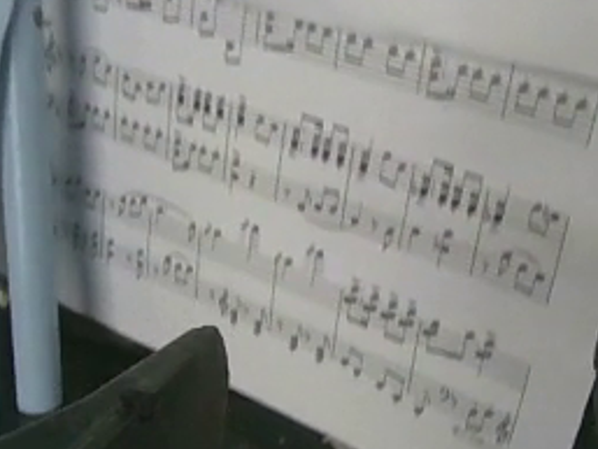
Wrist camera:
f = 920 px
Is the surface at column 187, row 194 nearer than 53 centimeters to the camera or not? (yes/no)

yes

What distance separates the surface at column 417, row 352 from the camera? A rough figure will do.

The camera is 24 centimeters from the surface at column 417, row 352.

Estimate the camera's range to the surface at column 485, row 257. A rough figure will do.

Approximately 22 centimeters.

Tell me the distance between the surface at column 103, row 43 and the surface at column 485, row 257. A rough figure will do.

Around 13 centimeters.

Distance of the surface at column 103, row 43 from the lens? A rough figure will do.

The surface at column 103, row 43 sits about 28 centimeters away.

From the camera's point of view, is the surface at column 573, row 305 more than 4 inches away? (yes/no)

yes

